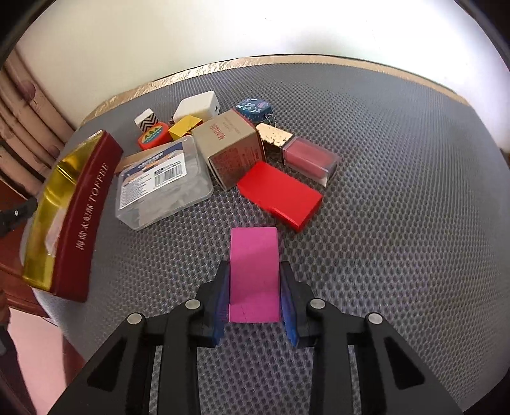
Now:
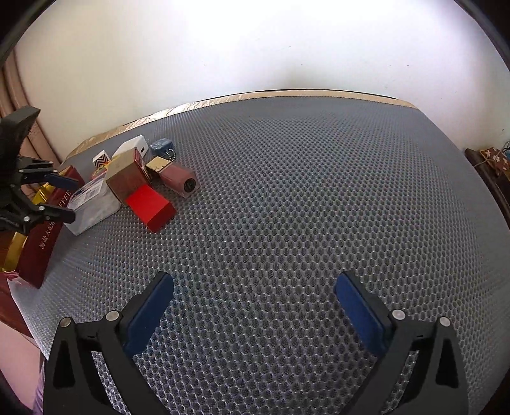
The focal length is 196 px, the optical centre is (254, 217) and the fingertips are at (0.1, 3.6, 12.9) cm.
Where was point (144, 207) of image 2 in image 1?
[279, 197]
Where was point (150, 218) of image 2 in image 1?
[305, 216]
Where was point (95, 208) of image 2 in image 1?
[173, 192]
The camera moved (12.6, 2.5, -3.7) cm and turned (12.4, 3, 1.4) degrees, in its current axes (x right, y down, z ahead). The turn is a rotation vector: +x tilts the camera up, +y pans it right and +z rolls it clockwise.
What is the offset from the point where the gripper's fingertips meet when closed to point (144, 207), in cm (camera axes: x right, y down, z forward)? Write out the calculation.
In image 1: (279, 197)
Lens distortion: too large to triangulate
Estimated depth: about 17.7 cm
Right of the camera: about -11.2 cm
Down from the camera: about -1.1 cm
Offset = (right, down, depth) - fingertips = (-11.2, -1.1, 17.7) - (0.1, 3.6, 12.9) = (-11.3, -4.7, 4.8) cm
Between the fingers? no
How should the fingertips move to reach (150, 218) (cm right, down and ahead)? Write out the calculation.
In image 1: (305, 216)
Lens distortion: too large to triangulate
Estimated depth: about 16.5 cm
Right of the camera: about -9.7 cm
Down from the camera: about 0.1 cm
Offset = (right, down, depth) - fingertips = (-9.7, 0.1, 16.5) - (0.1, 3.6, 12.9) = (-9.8, -3.5, 3.6) cm
Between the fingers? no
